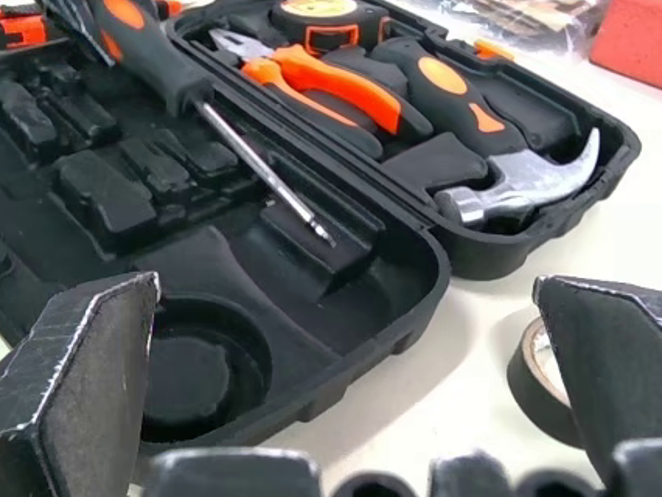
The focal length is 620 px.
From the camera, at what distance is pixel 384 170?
0.862ft

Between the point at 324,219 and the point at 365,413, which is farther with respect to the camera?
the point at 324,219

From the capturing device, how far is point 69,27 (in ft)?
0.967

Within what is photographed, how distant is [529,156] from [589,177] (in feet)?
0.092

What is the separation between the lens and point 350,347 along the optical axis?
214mm

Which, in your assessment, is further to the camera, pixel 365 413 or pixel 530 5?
pixel 530 5

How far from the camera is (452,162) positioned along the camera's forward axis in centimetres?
27.7

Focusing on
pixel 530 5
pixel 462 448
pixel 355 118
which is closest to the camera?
pixel 462 448

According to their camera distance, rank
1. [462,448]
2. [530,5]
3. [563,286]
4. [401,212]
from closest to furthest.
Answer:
[563,286], [462,448], [401,212], [530,5]

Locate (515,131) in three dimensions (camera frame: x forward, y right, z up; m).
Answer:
(0.296, 0.087, 0.055)

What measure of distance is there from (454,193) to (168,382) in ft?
0.465

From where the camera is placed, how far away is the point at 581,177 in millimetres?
274

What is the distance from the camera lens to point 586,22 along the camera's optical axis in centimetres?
45.1

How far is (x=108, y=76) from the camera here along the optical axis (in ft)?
1.024

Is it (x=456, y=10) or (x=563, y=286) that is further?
(x=456, y=10)

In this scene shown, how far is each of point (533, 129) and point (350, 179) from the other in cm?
10.8

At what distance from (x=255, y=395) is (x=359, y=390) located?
0.136 ft

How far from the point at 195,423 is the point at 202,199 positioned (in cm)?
11.2

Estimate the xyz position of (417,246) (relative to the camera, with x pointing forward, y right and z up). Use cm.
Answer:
(23.1, 3.2, 0.1)

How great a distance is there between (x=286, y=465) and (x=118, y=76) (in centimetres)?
30.1

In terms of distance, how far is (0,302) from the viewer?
0.628 feet

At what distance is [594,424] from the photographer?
0.085 metres

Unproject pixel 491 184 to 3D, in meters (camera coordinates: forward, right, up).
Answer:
(0.277, 0.071, 0.029)
